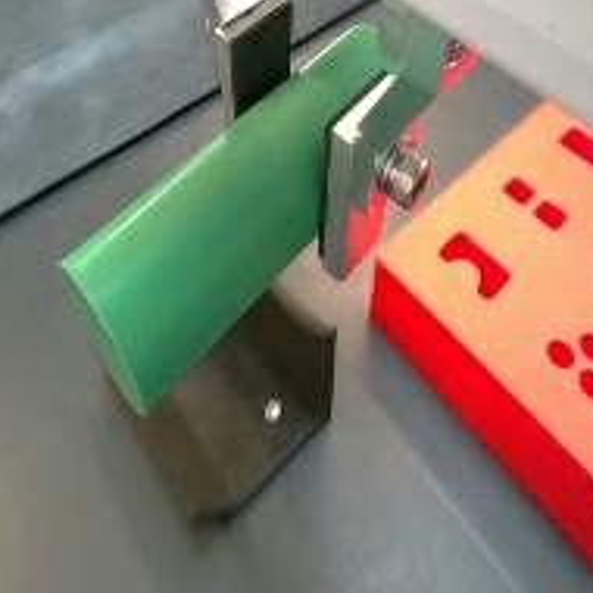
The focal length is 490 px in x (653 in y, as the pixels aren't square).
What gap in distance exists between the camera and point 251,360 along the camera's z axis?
338 mm

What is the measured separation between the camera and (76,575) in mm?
277

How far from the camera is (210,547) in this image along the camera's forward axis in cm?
28.4

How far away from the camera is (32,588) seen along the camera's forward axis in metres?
0.273

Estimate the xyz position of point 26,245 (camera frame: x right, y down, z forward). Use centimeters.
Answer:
(-23.0, -3.3, 40.5)

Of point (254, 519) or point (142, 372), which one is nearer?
point (142, 372)

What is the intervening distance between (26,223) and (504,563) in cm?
41.5

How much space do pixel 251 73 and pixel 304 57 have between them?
1.362 ft

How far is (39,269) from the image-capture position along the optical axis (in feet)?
1.282

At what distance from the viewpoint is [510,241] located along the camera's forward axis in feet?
1.081

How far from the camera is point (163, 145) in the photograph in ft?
1.529

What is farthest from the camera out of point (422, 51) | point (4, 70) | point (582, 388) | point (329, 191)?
point (4, 70)

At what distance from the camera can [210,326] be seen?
0.401 ft

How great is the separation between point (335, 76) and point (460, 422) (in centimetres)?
22.8

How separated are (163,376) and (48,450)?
24.7 cm

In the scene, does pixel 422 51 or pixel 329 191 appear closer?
pixel 422 51

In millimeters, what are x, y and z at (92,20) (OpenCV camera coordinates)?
(-193, -196, 449)

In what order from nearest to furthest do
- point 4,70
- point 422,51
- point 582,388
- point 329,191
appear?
point 422,51, point 329,191, point 582,388, point 4,70

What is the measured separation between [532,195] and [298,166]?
0.921 ft

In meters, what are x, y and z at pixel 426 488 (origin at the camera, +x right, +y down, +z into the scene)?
(0.079, 0.088, 0.300)

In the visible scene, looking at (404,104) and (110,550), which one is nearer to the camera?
(404,104)

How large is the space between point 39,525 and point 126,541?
0.185ft

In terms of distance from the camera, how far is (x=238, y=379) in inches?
13.05
